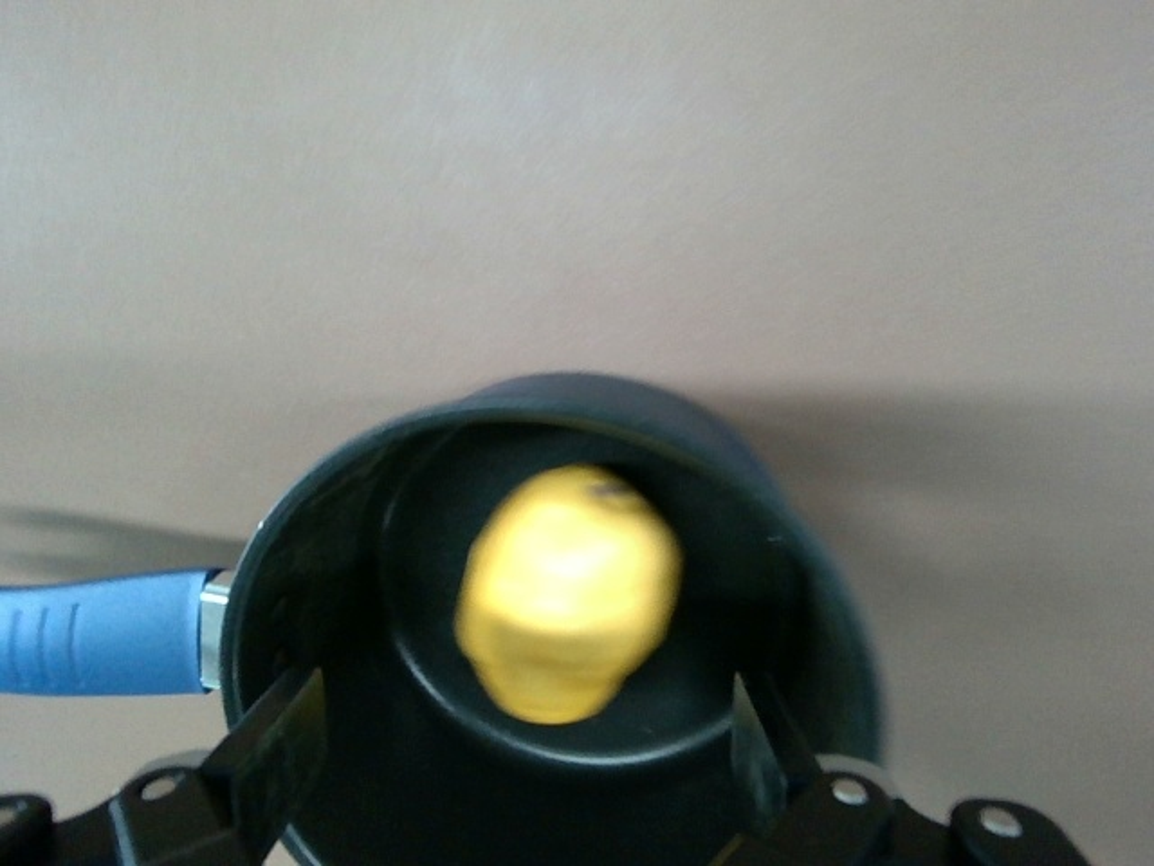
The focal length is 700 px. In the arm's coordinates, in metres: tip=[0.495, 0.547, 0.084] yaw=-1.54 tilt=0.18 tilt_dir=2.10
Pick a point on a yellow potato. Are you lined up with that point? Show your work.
Yellow potato: pixel (570, 581)
Where the gripper would land: (562, 621)
Offset right in the image ≈ 0.002 m
Offset up in the image ≈ 0.011 m
Image right, in the arm's axes = (cos(yaw), sin(yaw)) = (cos(-1.54), sin(-1.54)) = (0.031, -1.000)
Image up, in the arm's axes = (-sin(yaw), cos(yaw)) = (1.000, 0.031)
Move = offset right · image right + offset up · image up = 0.002 · (0.031, -1.000) + 0.011 · (1.000, 0.031) = (0.011, -0.002) m
Goal = tip + move = (0.495, 0.547) + (0.011, -0.002) = (0.506, 0.545) m
Length of the move = √(0.011² + (-0.002)²) = 0.011 m
Lined up (within 0.02 m)? 0.011 < 0.02, so yes
